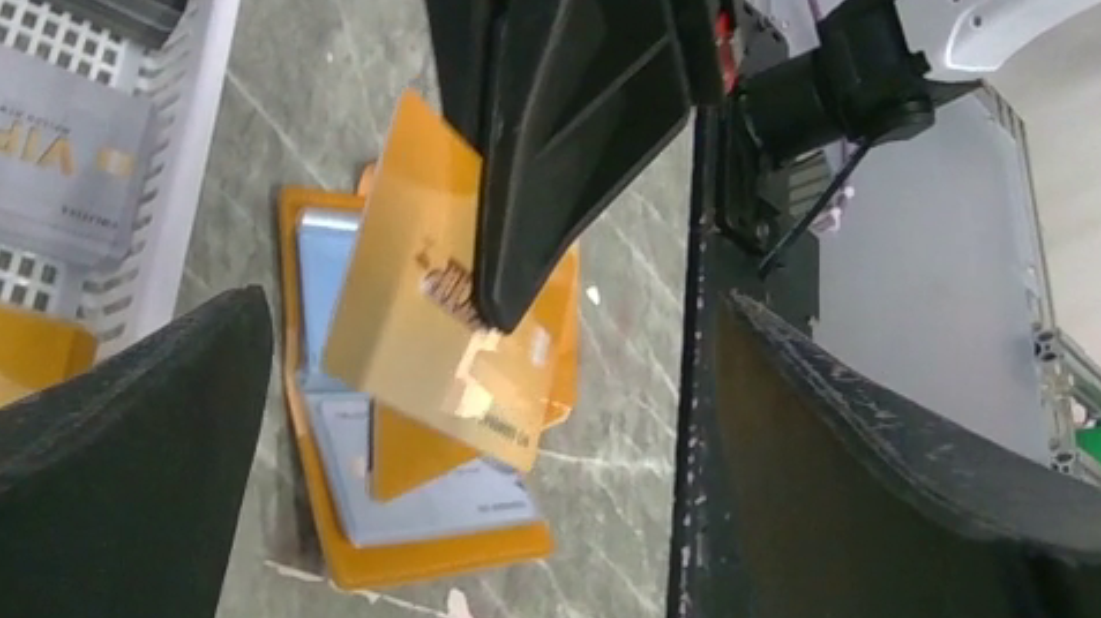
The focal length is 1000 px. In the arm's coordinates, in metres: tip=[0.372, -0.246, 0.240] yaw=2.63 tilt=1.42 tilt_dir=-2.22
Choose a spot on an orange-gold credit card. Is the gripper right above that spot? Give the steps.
Orange-gold credit card: at (460, 374)
Where the gripper would land: (358, 365)
Error right in the picture ≈ 0.027 m
Error up in the picture ≈ 0.006 m
Picture right, in the arm's axes = (cos(yaw), sin(yaw)) = (cos(2.63), sin(2.63)) = (-0.872, 0.490)
Picture up, in the arm's axes = (-sin(yaw), cos(yaw)) = (-0.490, -0.872)
Move = error right · picture right + error up · picture up = 0.027 · (-0.872, 0.490) + 0.006 · (-0.490, -0.872) = (-0.026, 0.008) m
Goal = tip + move = (0.372, -0.246) + (-0.026, 0.008) = (0.346, -0.238) m
Length of the move = √((-0.026)² + 0.008²) = 0.027 m
Lined up (within 0.02 m)? 0.027 ≥ 0.02, so no
